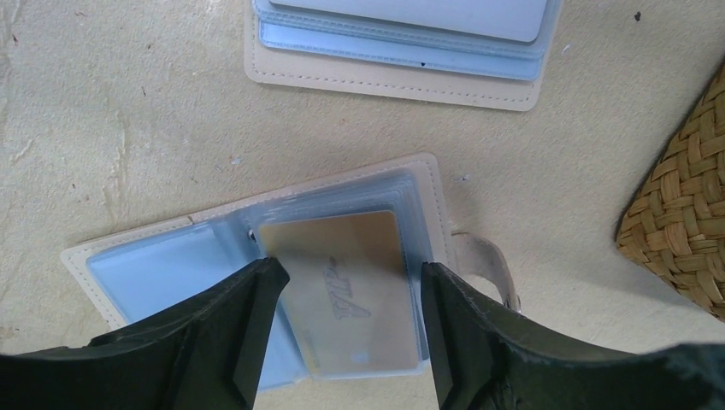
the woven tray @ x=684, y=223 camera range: 13.2 centimetres
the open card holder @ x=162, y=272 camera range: 15.5 centimetres
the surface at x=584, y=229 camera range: 16.5 centimetres
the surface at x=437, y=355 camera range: 11.6 centimetres
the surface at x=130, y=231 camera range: 15.2 centimetres
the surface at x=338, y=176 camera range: 14.9 centimetres
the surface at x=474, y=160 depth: 14.8 centimetres
